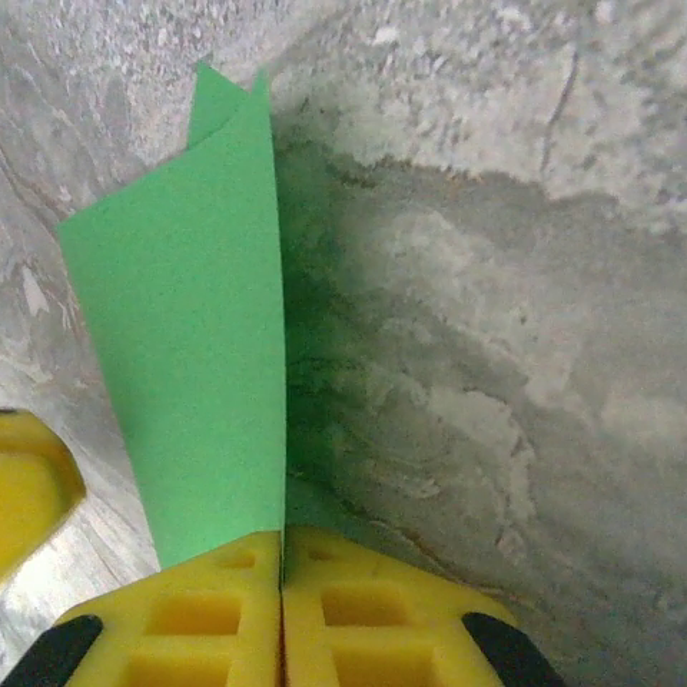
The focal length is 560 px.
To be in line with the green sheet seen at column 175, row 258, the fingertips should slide 21 mm to the left.
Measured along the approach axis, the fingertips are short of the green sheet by 37 mm.
